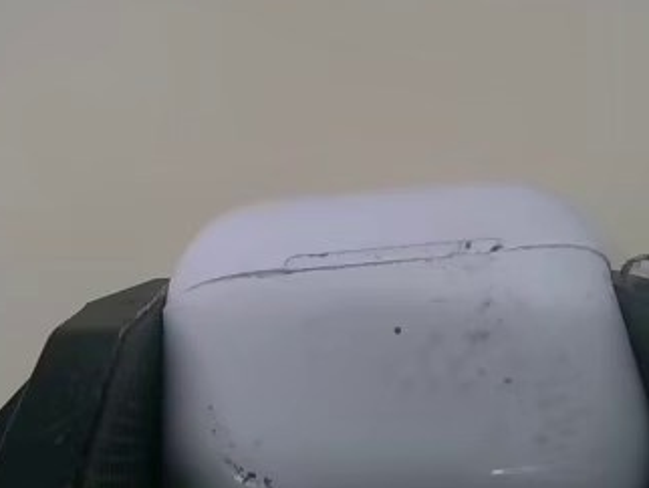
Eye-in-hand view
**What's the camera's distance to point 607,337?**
8.1 centimetres

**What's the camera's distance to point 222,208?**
11.4 centimetres

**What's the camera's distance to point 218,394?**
7.9 centimetres

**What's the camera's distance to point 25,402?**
6.9 centimetres

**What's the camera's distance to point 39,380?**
7.1 centimetres

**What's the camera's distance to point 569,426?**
7.7 centimetres

